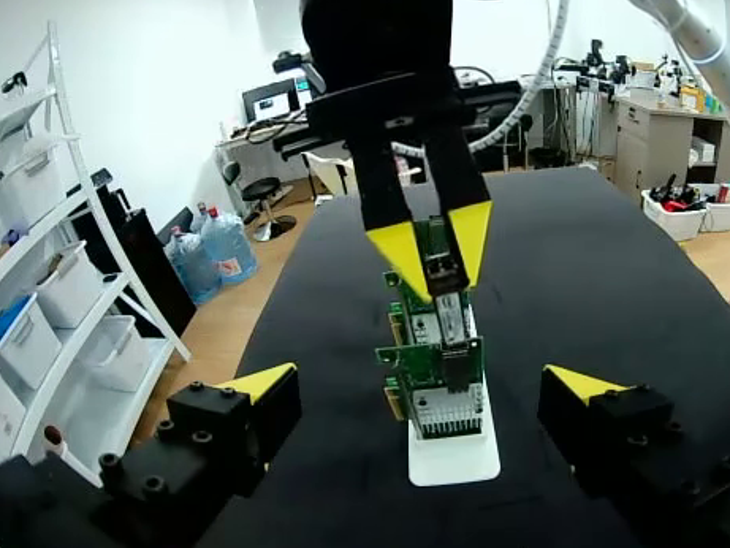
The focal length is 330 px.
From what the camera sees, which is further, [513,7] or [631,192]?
[513,7]

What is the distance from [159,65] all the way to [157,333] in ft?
6.155

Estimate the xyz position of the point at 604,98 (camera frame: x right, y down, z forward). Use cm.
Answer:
(162.1, -121.0, 162.8)

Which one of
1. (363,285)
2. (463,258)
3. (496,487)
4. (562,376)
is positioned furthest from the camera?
(363,285)

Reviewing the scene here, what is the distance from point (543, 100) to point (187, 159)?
9.587 ft

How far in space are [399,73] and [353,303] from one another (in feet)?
1.171

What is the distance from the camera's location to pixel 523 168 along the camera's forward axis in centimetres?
231.9

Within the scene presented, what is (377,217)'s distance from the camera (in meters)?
0.155

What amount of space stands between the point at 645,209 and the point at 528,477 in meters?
1.957

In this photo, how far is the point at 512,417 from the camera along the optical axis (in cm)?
27.7

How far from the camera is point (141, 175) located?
70.57 inches

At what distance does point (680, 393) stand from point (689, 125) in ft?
6.737

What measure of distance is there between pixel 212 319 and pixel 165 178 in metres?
1.091

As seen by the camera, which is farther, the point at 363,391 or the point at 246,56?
the point at 246,56

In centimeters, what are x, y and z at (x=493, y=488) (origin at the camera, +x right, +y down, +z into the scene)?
(10.0, 18.8, 22.7)

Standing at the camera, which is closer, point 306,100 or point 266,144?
point 306,100

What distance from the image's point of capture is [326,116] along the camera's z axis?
153 mm

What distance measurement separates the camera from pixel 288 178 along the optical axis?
330.8 cm

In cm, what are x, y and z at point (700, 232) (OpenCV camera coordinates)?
(202.9, -21.2, 124.3)

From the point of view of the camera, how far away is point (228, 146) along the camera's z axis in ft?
8.285

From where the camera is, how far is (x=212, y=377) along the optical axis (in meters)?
1.420

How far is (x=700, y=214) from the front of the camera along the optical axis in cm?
114.8

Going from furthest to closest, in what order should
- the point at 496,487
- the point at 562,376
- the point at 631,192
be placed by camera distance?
the point at 631,192
the point at 496,487
the point at 562,376
